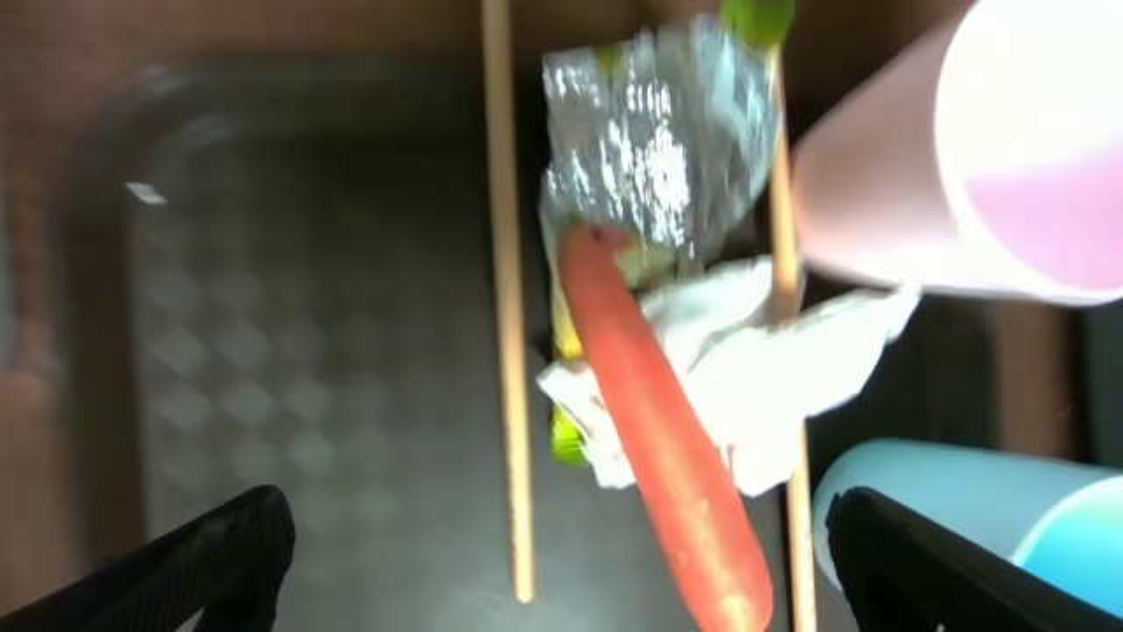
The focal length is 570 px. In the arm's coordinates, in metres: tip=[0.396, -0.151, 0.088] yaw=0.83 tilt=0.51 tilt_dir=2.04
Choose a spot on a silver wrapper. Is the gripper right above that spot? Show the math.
Silver wrapper: pixel (658, 141)
Where the gripper would land: (510, 429)
Offset right in the picture ~ 0.044 m
Offset up in the picture ~ 0.089 m
Picture right, in the arm's axes = (cos(yaw), sin(yaw)) = (cos(0.83), sin(0.83)) = (0.675, 0.738)
Picture up, in the arm's axes = (-sin(yaw), cos(yaw)) = (-0.738, 0.675)
Move = offset right * picture right + offset up * picture up = 0.044 * (0.675, 0.738) + 0.089 * (-0.738, 0.675) = (-0.036, 0.093) m
Goal = tip + move = (0.396, -0.151) + (-0.036, 0.093) = (0.360, -0.058) m
Length of the move = sqrt((-0.036)**2 + 0.093**2) = 0.100 m
Lined up (within 0.02 m)? 0.100 >= 0.02, so no
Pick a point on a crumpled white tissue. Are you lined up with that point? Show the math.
Crumpled white tissue: pixel (799, 371)
Where the gripper would land: (510, 429)
Offset right in the picture ~ 0.089 m
Offset up in the picture ~ 0.018 m
Picture right, in the arm's axes = (cos(yaw), sin(yaw)) = (cos(0.83), sin(0.83)) = (0.675, 0.738)
Picture up, in the arm's axes = (-sin(yaw), cos(yaw)) = (-0.738, 0.675)
Move = offset right * picture right + offset up * picture up = 0.089 * (0.675, 0.738) + 0.018 * (-0.738, 0.675) = (0.047, 0.078) m
Goal = tip + move = (0.396, -0.151) + (0.047, 0.078) = (0.443, -0.073) m
Length of the move = sqrt(0.047**2 + 0.078**2) = 0.091 m
Lined up (within 0.02 m)? 0.091 >= 0.02, so no
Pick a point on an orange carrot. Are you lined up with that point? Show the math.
Orange carrot: pixel (658, 422)
Where the gripper would land: (510, 429)
Offset right in the picture ~ 0.043 m
Offset up in the picture ~ 0.003 m
Picture right, in the arm's axes = (cos(yaw), sin(yaw)) = (cos(0.83), sin(0.83)) = (0.675, 0.738)
Picture up, in the arm's axes = (-sin(yaw), cos(yaw)) = (-0.738, 0.675)
Move = offset right * picture right + offset up * picture up = 0.043 * (0.675, 0.738) + 0.003 * (-0.738, 0.675) = (0.027, 0.034) m
Goal = tip + move = (0.396, -0.151) + (0.027, 0.034) = (0.423, -0.117) m
Length of the move = sqrt(0.027**2 + 0.034**2) = 0.043 m
Lined up (within 0.02 m)? 0.043 >= 0.02, so no
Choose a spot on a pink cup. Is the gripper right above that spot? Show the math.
Pink cup: pixel (983, 160)
Where the gripper would land: (510, 429)
Offset right in the picture ~ 0.145 m
Offset up in the picture ~ 0.086 m
Picture right, in the arm's axes = (cos(yaw), sin(yaw)) = (cos(0.83), sin(0.83)) = (0.675, 0.738)
Picture up, in the arm's axes = (-sin(yaw), cos(yaw)) = (-0.738, 0.675)
Move = offset right * picture right + offset up * picture up = 0.145 * (0.675, 0.738) + 0.086 * (-0.738, 0.675) = (0.034, 0.165) m
Goal = tip + move = (0.396, -0.151) + (0.034, 0.165) = (0.430, 0.014) m
Length of the move = sqrt(0.034**2 + 0.165**2) = 0.168 m
Lined up (within 0.02 m)? 0.168 >= 0.02, so no
